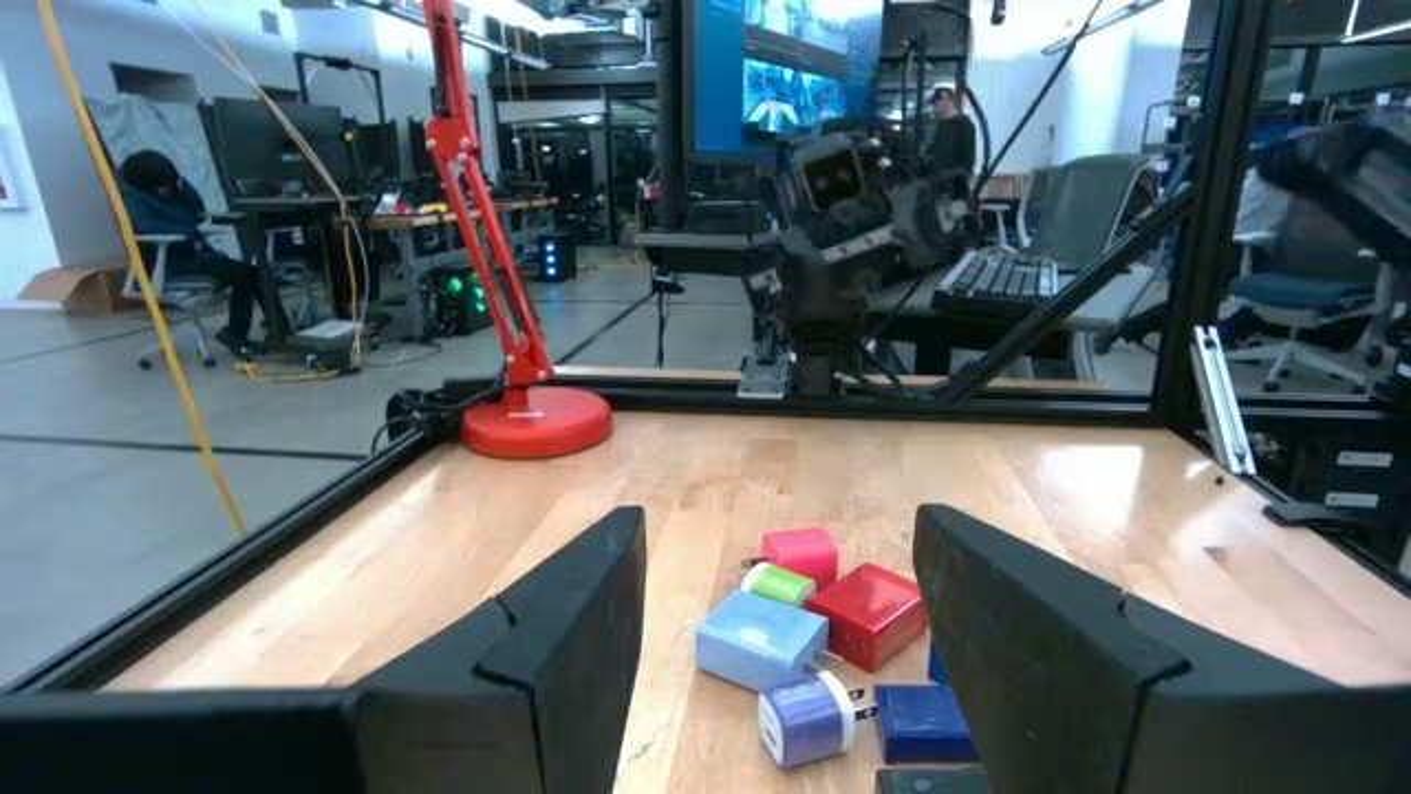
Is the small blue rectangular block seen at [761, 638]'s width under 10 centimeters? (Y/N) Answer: Y
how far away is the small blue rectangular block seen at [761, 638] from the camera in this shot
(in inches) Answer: 14.0 inches.
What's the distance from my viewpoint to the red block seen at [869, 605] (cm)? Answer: 38.1 centimeters.
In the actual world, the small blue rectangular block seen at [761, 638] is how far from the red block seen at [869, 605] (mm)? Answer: Around 66 millimeters, point to point.
